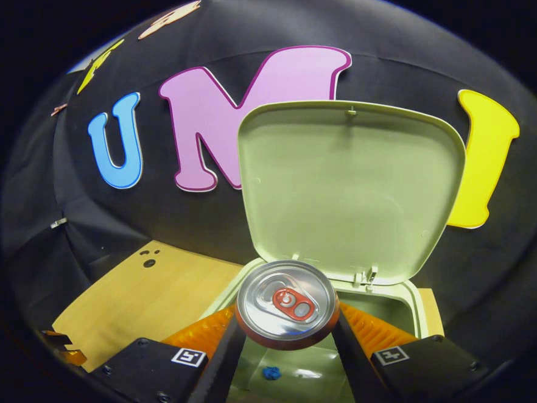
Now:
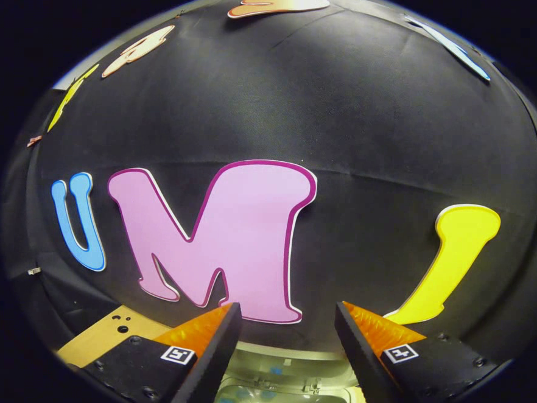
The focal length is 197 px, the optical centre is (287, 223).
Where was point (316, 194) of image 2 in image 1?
[352, 63]
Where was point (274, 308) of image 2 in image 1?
hidden
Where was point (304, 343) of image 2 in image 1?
hidden
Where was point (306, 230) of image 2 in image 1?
[346, 88]
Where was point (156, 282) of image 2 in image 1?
[194, 168]
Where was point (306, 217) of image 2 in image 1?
[345, 80]
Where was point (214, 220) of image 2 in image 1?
[265, 87]
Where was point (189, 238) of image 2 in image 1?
[238, 106]
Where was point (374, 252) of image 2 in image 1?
hidden
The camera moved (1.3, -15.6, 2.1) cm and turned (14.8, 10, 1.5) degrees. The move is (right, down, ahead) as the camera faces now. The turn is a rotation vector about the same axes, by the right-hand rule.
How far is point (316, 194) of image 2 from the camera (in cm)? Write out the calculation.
In image 1: (352, 63)
Lens distortion: too large to triangulate
Estimated depth ≈ 21.4 cm
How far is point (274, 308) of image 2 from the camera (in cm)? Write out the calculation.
In image 1: hidden, so can't triangulate
Estimated depth ≈ 29.0 cm
